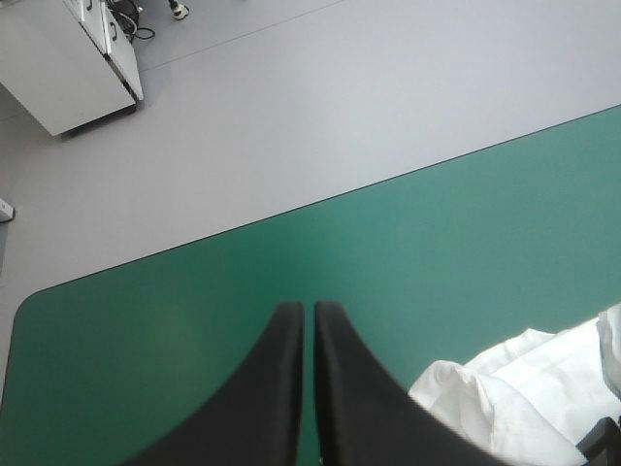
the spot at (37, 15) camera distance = 1.71 meters
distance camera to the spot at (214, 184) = 1.77 meters
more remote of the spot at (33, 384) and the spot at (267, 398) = the spot at (33, 384)
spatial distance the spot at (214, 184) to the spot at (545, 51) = 1.28 meters
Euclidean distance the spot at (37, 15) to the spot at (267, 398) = 2.01 meters
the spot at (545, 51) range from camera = 1.72 meters
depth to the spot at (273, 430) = 0.07 meters
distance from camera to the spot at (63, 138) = 2.14 meters
